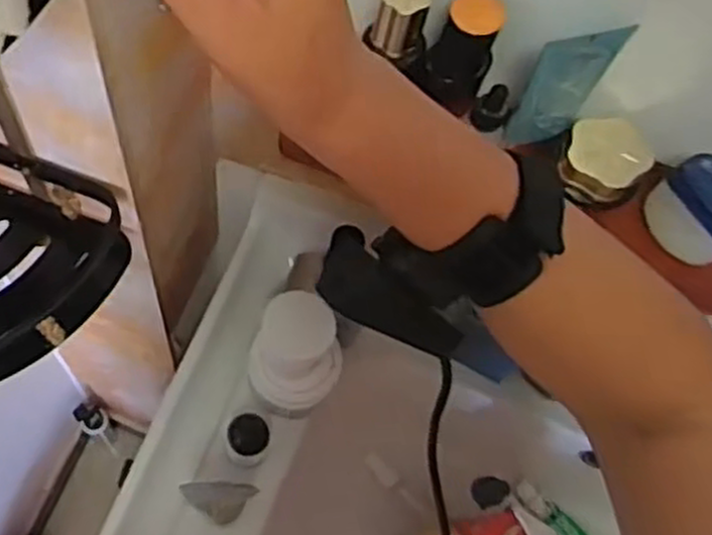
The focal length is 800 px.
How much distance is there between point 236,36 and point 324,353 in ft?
1.567

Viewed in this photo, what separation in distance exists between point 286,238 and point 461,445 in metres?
0.293

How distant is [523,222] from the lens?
33.7 centimetres

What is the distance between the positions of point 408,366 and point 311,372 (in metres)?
0.181

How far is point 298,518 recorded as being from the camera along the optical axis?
2.813ft

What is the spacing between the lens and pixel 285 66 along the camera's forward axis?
0.276 m

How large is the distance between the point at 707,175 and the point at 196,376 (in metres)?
0.448

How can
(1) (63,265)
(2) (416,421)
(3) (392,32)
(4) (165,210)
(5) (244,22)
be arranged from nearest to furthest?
(5) (244,22) < (3) (392,32) < (1) (63,265) < (4) (165,210) < (2) (416,421)

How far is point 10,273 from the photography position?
0.592m

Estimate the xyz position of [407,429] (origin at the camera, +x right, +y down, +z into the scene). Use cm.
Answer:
(5.0, 17.1, 86.7)

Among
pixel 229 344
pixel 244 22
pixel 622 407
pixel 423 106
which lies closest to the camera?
pixel 244 22

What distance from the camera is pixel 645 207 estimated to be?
1.867 ft

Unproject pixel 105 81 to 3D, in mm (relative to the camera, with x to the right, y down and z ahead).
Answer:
(-145, -108, 444)

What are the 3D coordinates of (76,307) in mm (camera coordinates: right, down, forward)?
(-208, 30, 568)

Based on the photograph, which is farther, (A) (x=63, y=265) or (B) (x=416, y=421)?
(B) (x=416, y=421)

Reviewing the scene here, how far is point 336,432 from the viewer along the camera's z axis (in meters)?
0.878

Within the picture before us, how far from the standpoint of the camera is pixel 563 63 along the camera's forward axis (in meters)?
0.494

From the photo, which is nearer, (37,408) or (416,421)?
(416,421)

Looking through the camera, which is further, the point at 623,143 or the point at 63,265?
the point at 63,265

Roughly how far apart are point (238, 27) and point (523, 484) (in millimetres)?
700

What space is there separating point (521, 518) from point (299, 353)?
0.747 feet

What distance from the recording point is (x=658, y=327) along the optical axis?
0.358m

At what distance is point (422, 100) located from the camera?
333 mm
